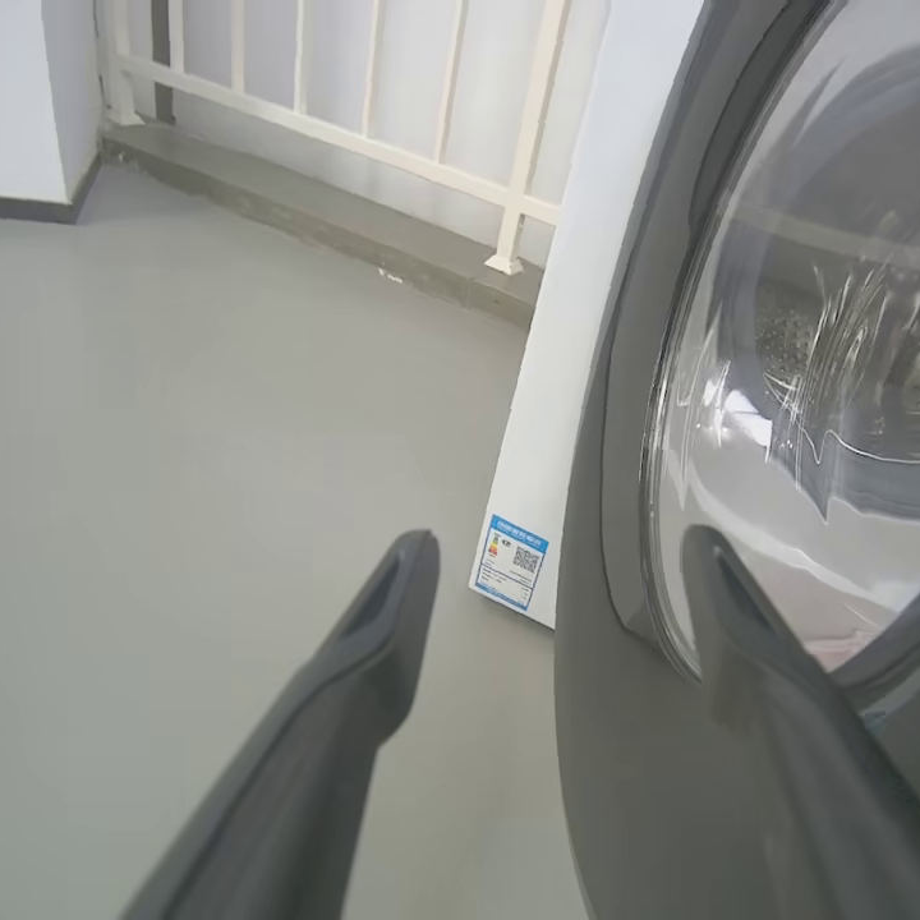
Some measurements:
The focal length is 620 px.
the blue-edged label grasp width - 7.2 centimeters
